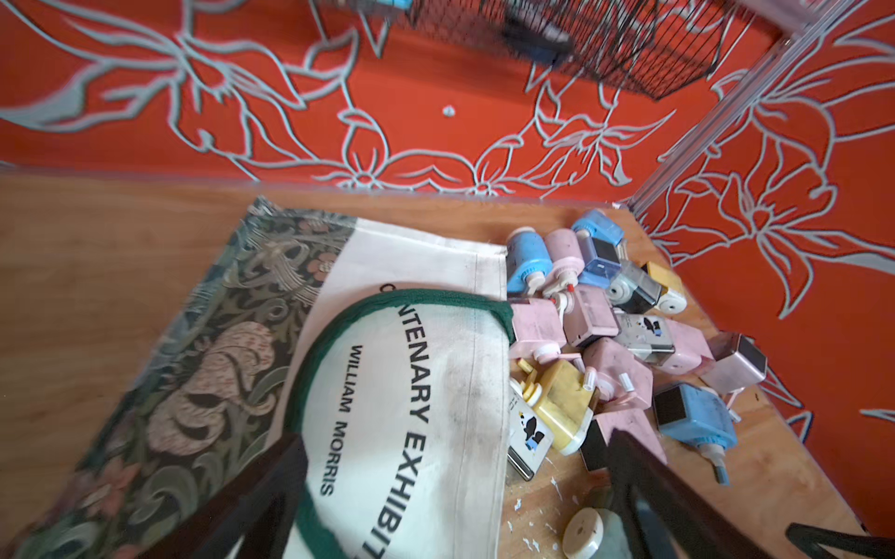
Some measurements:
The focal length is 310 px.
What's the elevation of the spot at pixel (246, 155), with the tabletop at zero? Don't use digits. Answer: three centimetres
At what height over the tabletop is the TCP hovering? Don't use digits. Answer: twenty-five centimetres
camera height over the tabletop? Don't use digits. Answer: thirty-five centimetres
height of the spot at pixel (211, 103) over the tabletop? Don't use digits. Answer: ten centimetres
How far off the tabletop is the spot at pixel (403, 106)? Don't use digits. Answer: thirteen centimetres
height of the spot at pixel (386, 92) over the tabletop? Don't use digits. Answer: fourteen centimetres
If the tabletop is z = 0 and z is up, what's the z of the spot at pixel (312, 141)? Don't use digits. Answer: six centimetres
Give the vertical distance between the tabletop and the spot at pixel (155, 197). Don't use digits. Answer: zero centimetres
